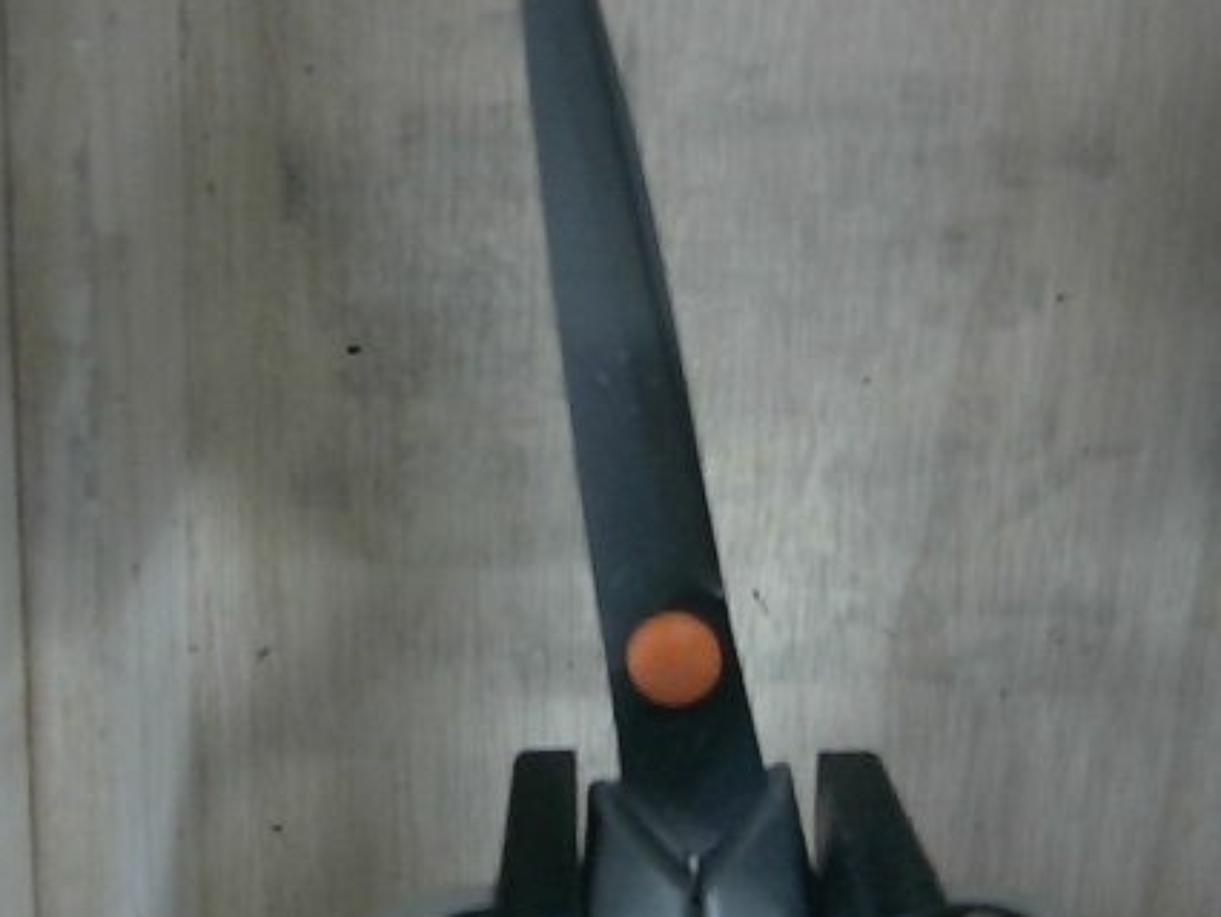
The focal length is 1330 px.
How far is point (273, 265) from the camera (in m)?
0.189
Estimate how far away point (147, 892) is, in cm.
18.2
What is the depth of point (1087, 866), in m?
0.209
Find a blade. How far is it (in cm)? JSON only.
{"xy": [689, 757], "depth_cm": 13.9}
